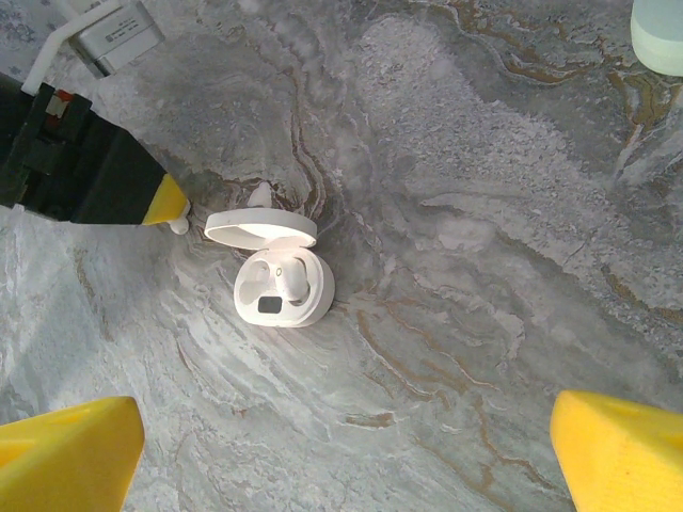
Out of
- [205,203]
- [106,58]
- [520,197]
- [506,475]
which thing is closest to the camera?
[506,475]

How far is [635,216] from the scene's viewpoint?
151mm

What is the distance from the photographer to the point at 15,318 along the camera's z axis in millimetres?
409

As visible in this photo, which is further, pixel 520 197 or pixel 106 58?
pixel 106 58

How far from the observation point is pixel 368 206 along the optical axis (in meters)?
0.217

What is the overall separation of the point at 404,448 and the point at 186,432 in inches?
5.49

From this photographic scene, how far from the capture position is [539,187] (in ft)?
0.566

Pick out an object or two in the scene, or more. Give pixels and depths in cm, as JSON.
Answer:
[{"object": "white charging case", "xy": [283, 291], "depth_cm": 20.2}]

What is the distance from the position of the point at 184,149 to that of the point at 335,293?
0.194 metres

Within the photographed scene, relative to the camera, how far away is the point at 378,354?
0.192 metres

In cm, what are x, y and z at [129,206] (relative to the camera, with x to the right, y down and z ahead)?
(-12.6, -3.0, 24.4)

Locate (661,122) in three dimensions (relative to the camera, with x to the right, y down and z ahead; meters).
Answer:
(0.119, -0.050, 0.155)

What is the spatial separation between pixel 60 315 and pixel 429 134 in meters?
0.348

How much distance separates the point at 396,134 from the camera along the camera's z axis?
219 mm

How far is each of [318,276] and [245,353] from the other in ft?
0.233

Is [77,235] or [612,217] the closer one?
[612,217]

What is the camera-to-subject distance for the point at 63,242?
0.397 metres

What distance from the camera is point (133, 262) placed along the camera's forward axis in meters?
0.321
